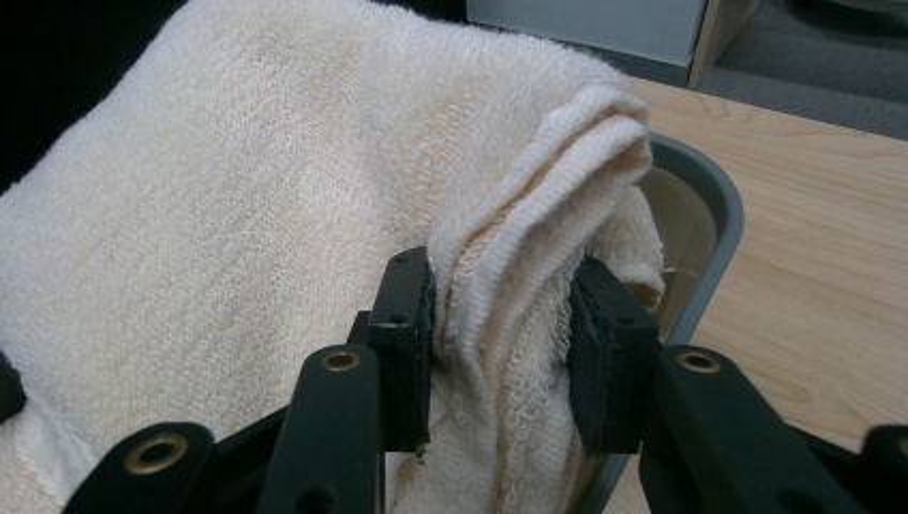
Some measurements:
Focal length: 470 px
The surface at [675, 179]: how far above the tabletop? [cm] 7.8 cm
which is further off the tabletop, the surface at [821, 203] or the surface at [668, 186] the surface at [668, 186]
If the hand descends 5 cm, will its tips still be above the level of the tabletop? yes
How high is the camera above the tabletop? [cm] 20.0 cm
